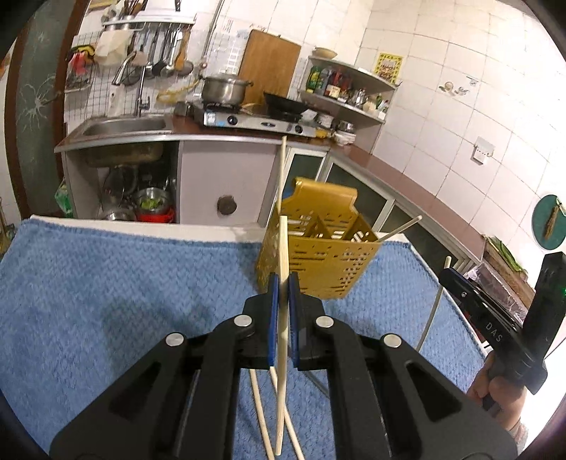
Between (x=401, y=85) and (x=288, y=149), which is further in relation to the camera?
(x=401, y=85)

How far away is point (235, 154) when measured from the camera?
107.8 cm

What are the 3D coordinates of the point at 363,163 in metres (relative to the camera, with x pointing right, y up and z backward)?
(0.505, 0.388, -1.256)

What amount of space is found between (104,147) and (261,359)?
1082 millimetres

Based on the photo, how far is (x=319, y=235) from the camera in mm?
338

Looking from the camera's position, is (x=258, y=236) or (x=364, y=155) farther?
(x=364, y=155)

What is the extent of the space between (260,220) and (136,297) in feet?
4.15

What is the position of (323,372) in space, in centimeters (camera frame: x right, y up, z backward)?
(5.5, -19.6, -24.1)

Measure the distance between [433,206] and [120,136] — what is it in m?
1.61

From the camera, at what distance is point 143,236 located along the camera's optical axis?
0.33 m

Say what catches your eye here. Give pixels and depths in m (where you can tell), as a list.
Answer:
- blue towel (123,283): 0.251 m
- pale chopstick (282,300)

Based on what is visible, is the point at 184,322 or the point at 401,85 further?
the point at 401,85

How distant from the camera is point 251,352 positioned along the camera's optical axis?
2.58 inches

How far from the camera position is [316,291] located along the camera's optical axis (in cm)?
32.8

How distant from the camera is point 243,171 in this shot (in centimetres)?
118.3

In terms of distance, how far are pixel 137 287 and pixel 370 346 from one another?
311 millimetres

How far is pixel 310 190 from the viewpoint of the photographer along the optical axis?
0.30 metres

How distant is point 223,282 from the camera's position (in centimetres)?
32.0
